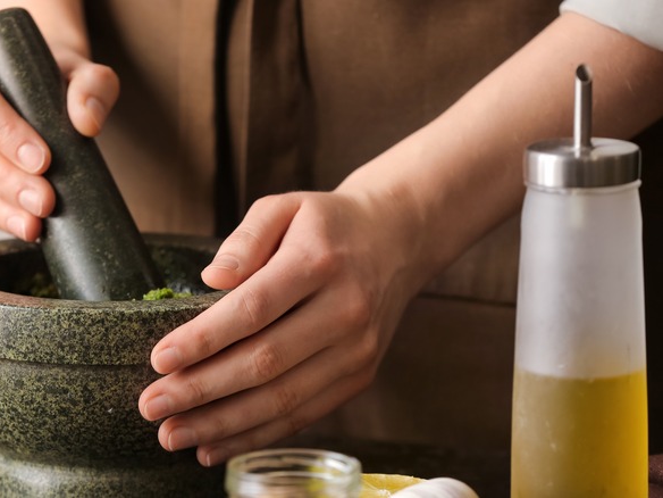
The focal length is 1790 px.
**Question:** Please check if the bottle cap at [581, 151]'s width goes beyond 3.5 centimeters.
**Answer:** yes

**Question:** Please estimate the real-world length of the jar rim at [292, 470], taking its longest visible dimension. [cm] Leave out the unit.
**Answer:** 5.8

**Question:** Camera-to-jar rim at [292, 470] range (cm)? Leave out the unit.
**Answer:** 79.3

